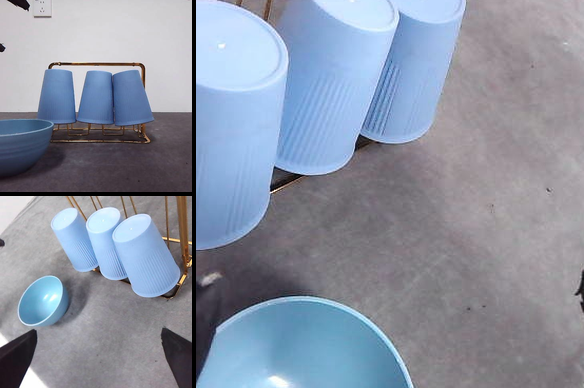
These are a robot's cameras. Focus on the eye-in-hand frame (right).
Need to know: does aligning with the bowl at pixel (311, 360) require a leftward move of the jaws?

yep

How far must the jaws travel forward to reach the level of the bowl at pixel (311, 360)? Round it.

The fingertips would come level with the bowl at pixel (311, 360) after a forward move of 12 centimeters.

